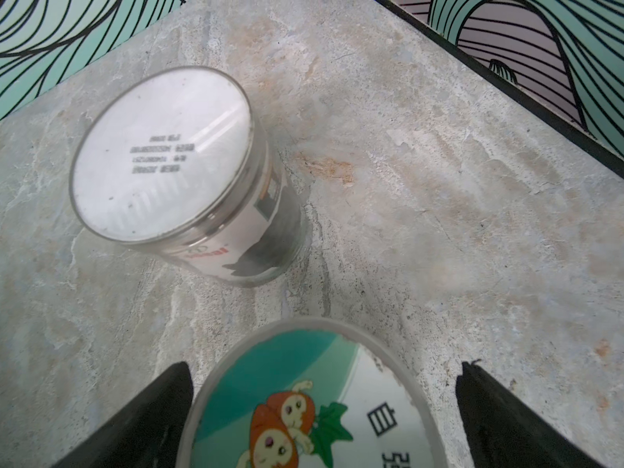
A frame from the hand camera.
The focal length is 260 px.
How far off is the point at (373, 327) from whoever took this picture? Report lengths in cm. Round it. Leave out the unit.

17

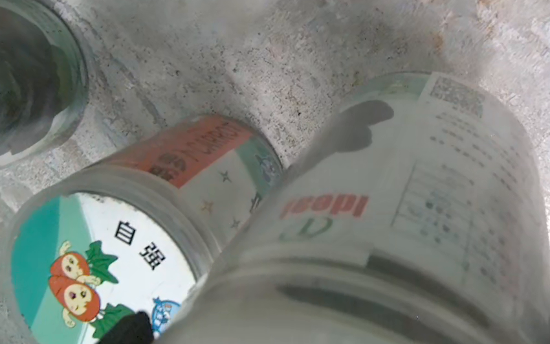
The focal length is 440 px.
How far off is the point at (244, 185) from whoever took this picture? Report lengths in cm. Round it. Leave out the unit.

20

